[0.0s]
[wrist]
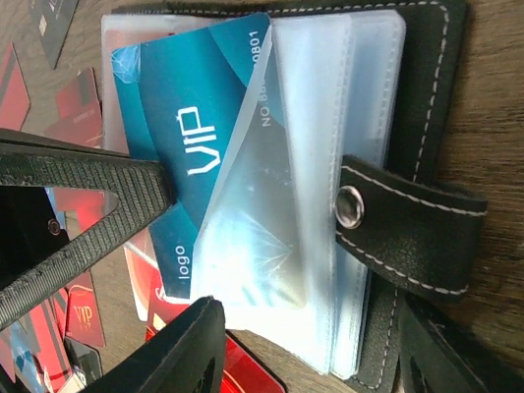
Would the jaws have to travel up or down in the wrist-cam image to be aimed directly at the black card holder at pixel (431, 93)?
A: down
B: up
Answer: B
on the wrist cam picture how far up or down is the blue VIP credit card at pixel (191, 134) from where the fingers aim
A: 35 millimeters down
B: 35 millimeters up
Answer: B
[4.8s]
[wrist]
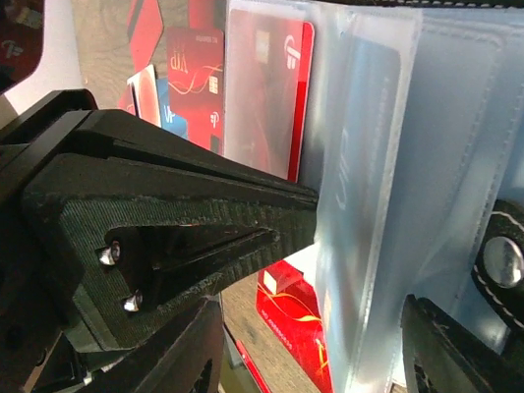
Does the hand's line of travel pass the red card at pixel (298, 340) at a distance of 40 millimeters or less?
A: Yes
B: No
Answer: B
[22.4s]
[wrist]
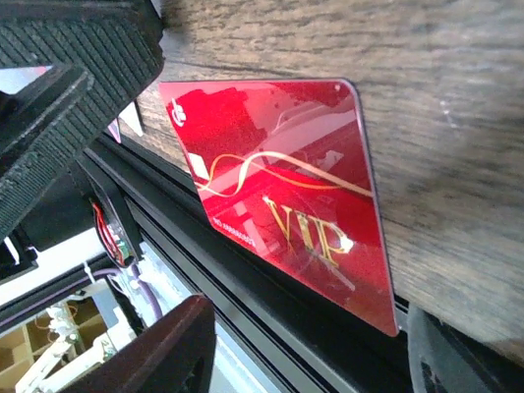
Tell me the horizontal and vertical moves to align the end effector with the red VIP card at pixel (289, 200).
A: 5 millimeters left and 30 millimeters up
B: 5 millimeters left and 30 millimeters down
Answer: A
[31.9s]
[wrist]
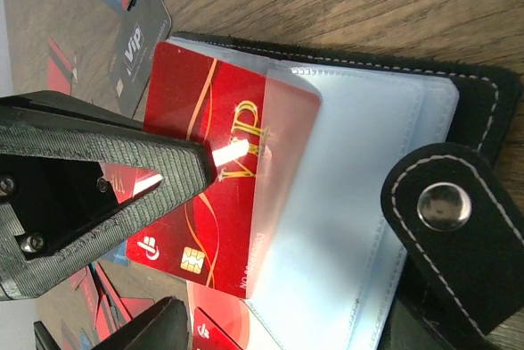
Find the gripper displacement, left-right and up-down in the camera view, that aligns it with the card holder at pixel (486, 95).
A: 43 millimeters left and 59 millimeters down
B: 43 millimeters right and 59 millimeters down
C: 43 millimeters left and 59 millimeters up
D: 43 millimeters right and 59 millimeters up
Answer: D
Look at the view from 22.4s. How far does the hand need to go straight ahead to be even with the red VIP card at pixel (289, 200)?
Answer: 6 millimeters
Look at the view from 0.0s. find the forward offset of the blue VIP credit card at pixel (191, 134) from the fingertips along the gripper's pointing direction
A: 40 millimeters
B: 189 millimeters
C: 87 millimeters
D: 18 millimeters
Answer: A
